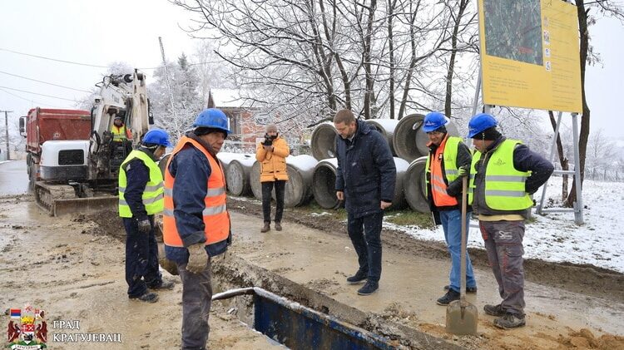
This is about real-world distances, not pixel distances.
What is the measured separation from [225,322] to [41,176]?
9.67 metres

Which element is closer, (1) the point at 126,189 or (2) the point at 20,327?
(2) the point at 20,327

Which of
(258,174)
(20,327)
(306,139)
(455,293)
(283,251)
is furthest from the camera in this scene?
(306,139)

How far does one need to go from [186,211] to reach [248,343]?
133 cm

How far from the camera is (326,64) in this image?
11648 mm

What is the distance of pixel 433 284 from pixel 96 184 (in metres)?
9.15

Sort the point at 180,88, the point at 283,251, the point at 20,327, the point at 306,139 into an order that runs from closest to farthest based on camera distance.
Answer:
1. the point at 20,327
2. the point at 283,251
3. the point at 306,139
4. the point at 180,88

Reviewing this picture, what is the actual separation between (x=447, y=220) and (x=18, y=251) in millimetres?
6253

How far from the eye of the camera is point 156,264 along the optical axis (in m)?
4.77

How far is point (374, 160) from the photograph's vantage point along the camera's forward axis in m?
4.45

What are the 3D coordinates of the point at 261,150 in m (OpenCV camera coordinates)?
(-0.83, -0.40, 7.36)

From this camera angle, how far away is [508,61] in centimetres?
748

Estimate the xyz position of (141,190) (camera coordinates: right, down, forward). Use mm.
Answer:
(-1670, 154, 4344)

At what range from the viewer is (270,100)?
12875mm

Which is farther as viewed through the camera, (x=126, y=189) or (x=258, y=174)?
(x=258, y=174)

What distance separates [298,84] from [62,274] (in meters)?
8.29

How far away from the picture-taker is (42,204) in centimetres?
1127

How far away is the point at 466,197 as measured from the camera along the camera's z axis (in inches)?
152

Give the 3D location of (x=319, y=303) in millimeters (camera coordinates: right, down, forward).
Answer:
(82, 1323, 4590)

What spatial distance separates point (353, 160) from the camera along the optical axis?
4.53 meters

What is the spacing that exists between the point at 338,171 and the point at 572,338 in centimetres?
271

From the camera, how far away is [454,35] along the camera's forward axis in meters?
11.0
